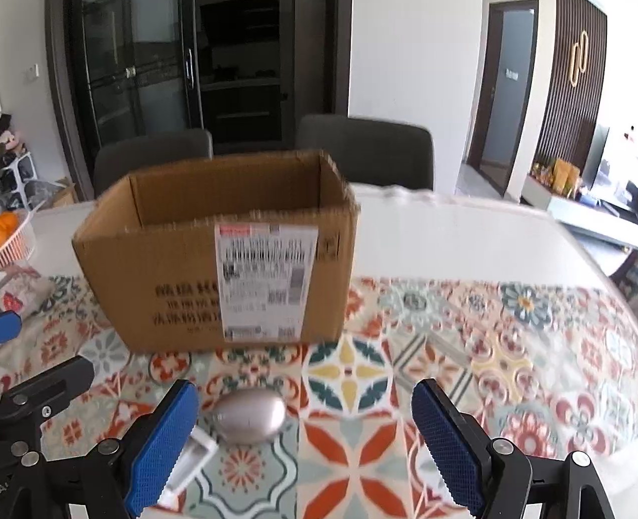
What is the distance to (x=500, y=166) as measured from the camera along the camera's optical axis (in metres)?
3.329

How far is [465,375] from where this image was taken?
0.283 meters

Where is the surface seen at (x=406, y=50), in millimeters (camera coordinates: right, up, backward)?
(396, 949, -1115)

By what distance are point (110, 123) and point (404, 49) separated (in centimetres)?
155.6

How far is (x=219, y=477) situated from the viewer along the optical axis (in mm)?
195

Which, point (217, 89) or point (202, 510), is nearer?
point (202, 510)

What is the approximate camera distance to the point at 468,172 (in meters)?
3.131

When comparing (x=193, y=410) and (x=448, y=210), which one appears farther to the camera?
(x=448, y=210)

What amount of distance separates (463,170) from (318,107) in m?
2.350

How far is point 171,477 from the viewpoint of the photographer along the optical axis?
0.182 metres

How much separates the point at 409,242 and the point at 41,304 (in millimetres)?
602

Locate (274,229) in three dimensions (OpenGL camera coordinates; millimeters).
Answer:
(-31, 21, -219)

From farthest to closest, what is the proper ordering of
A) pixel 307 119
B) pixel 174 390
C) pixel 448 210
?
pixel 307 119 > pixel 448 210 > pixel 174 390

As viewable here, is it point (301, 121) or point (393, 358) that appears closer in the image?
point (393, 358)

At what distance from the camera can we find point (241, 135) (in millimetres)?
3145

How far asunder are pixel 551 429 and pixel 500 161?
12.945 ft

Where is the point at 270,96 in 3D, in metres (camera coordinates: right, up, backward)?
(-0.481, 1.740, -2.912)

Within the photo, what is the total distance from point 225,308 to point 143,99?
1606 millimetres

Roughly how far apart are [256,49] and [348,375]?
353.4 centimetres

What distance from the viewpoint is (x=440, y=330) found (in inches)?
13.18

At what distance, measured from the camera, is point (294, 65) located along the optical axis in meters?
1.355

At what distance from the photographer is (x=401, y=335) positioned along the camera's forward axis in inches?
12.85

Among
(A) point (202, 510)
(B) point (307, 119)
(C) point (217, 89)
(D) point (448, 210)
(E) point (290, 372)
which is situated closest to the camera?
(A) point (202, 510)
